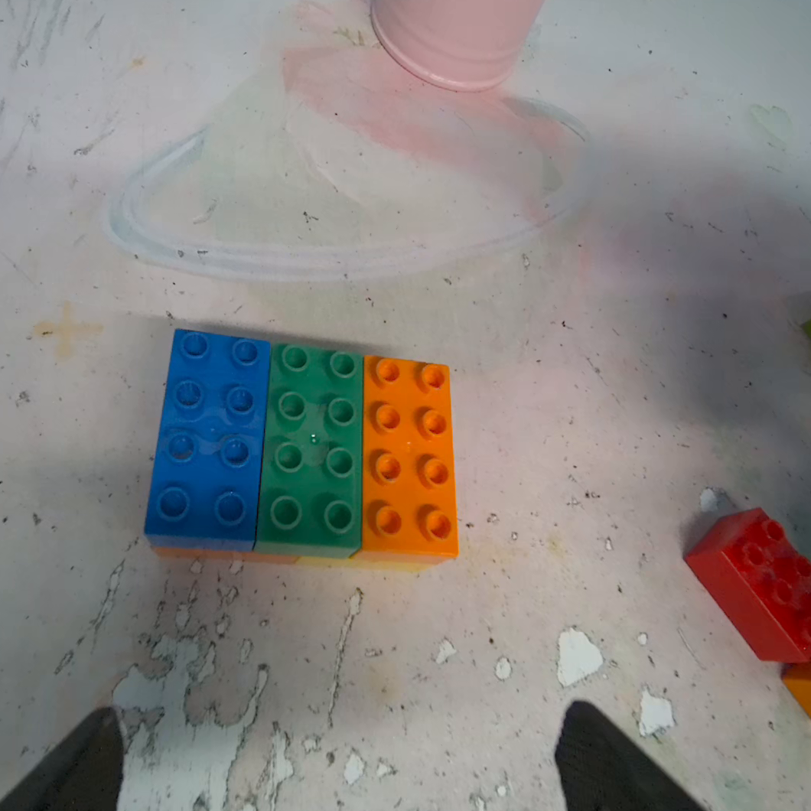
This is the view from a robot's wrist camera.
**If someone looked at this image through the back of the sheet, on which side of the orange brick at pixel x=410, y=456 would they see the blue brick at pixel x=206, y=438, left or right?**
Right

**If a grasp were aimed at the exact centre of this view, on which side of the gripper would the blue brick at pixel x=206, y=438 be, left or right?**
Left

